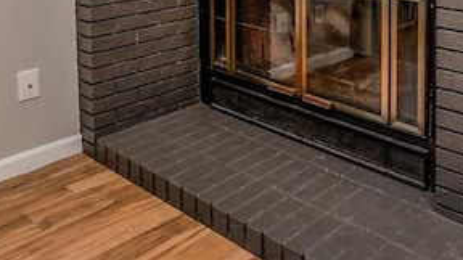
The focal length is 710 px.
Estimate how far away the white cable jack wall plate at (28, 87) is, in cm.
264.6
